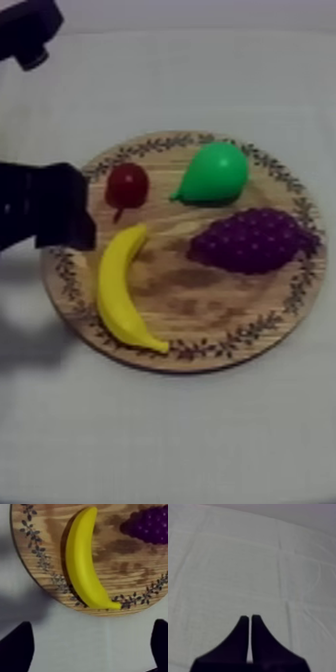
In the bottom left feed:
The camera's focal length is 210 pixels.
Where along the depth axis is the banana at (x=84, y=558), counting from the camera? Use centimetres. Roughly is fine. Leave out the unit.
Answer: 28
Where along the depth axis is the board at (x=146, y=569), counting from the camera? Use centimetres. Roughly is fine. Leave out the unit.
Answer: 35
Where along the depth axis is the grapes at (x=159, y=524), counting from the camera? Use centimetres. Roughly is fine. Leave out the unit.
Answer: 30
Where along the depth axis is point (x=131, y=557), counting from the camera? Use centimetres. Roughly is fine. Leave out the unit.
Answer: 34
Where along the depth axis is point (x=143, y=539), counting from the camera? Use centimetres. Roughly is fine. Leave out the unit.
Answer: 33
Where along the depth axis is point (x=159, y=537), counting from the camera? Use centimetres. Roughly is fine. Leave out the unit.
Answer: 31
